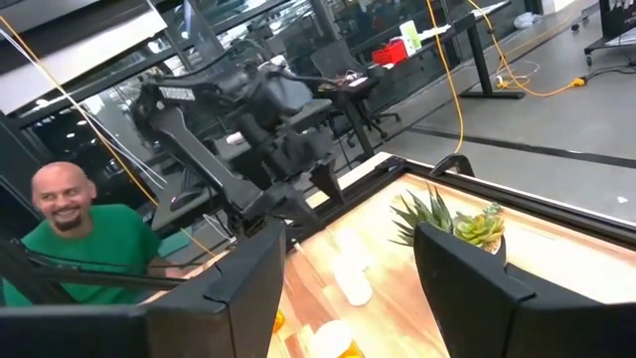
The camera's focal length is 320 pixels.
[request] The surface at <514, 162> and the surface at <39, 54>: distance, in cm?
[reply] 393.0 cm
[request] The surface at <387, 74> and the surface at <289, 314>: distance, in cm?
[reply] 210.0 cm
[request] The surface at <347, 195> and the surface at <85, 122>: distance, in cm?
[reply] 339.7 cm
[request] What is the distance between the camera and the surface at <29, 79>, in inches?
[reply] 111.0 in
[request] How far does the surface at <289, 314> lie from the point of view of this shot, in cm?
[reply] 52.8 cm
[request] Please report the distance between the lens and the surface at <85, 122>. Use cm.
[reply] 311.4 cm
